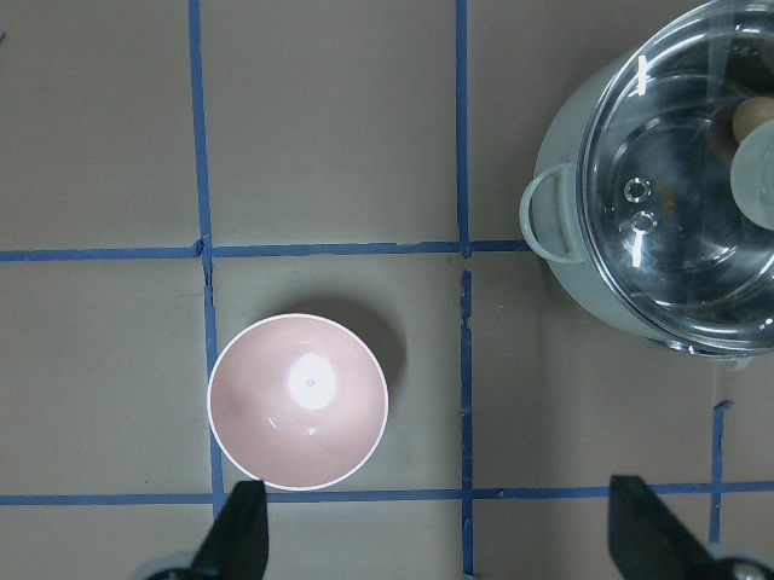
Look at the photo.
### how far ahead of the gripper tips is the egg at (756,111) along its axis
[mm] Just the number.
303

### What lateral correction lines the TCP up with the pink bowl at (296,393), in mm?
left by 103

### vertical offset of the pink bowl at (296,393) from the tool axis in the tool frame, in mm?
down by 78

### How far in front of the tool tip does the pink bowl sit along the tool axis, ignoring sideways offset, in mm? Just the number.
358

